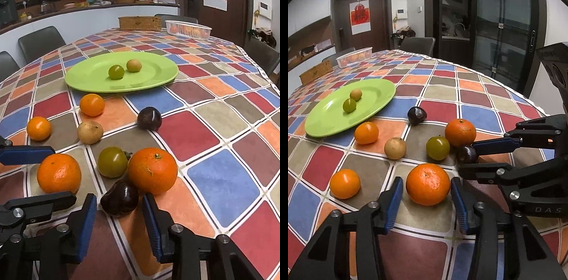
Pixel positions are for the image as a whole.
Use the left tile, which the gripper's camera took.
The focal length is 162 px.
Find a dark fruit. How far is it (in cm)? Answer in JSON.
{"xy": [120, 200], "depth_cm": 11.3}
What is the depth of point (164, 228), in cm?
7.9
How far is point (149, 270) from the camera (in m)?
0.095
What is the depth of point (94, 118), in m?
0.209
